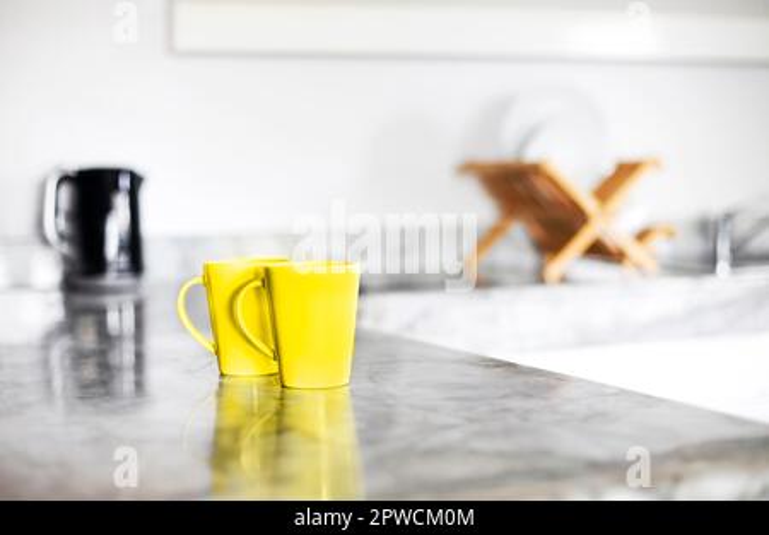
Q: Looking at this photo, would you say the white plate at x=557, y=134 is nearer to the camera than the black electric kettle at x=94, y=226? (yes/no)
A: no
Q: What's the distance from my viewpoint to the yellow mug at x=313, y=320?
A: about 1.42 metres
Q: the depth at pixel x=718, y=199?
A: about 3.24 metres
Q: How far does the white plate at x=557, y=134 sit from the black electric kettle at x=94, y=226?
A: about 0.99 metres
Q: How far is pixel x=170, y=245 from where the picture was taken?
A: about 2.78 metres
